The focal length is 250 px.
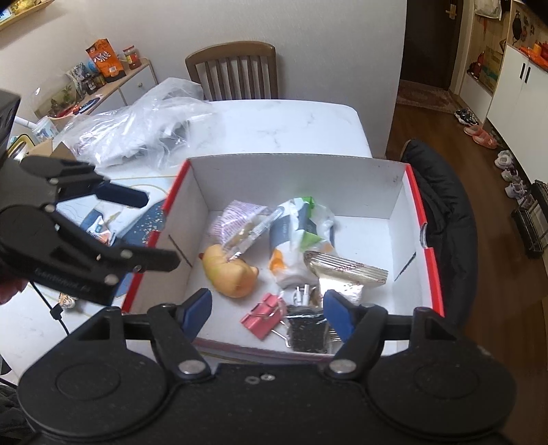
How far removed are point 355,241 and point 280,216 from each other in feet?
0.334

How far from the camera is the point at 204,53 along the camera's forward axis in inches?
32.65

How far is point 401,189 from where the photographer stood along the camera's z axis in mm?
269

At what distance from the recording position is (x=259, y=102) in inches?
21.13

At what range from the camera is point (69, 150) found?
44.6 cm

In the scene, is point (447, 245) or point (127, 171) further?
point (127, 171)

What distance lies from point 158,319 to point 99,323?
2.4cm

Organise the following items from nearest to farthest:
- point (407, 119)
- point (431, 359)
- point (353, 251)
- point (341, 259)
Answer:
1. point (431, 359)
2. point (341, 259)
3. point (353, 251)
4. point (407, 119)

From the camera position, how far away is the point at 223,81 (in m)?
0.959

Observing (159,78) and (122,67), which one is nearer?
(122,67)

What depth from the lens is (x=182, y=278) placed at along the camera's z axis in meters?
0.295

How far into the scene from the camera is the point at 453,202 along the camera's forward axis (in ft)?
0.941

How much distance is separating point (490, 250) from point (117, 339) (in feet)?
4.560

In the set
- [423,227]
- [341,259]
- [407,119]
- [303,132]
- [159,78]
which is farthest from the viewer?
[407,119]

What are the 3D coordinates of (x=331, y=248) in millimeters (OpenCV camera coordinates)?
(64, 7, 273)

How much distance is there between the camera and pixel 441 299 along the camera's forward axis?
16.9 cm

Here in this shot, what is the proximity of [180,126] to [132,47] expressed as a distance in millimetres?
870

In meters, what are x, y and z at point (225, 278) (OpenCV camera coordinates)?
(-0.050, 0.038, 0.269)

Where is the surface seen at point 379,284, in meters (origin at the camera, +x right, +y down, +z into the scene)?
(0.112, 0.044, 0.248)

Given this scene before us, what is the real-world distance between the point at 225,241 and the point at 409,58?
2.282 metres

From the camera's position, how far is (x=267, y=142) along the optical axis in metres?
0.455

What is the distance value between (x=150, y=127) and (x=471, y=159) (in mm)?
1764
